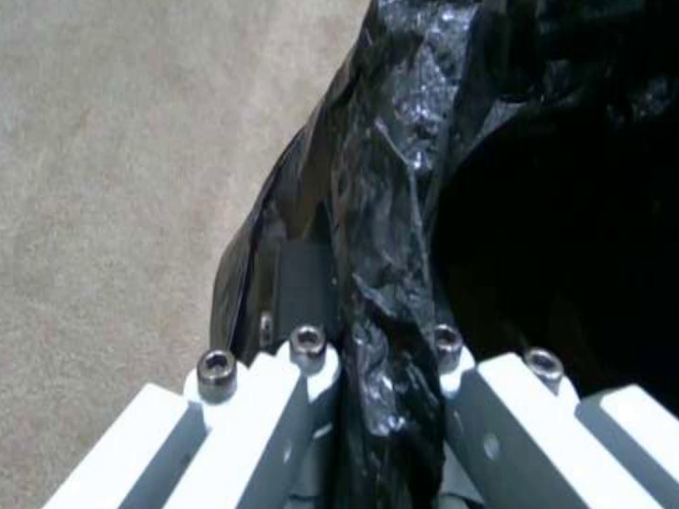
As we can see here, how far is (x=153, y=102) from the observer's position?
0.54 meters

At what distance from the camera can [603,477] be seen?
0.07 meters

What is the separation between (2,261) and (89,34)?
10.23 inches

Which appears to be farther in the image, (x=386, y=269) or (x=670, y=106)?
(x=670, y=106)

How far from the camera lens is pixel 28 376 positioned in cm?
36.9

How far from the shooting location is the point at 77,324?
1.322ft

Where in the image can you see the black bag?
[389, 272]

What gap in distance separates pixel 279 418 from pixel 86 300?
409mm

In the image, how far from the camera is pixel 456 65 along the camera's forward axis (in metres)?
0.11

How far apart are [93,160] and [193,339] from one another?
18.9 cm

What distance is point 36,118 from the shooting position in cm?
46.6

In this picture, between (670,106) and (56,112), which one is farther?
(56,112)

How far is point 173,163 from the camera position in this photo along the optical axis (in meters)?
0.52

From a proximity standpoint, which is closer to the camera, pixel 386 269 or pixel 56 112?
pixel 386 269

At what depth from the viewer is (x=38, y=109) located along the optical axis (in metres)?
0.47

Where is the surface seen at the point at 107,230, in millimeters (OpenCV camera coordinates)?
(-237, -19, 451)

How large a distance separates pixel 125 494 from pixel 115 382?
381 mm

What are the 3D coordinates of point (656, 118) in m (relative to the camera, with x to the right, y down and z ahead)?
(0.131, -0.042, 0.196)
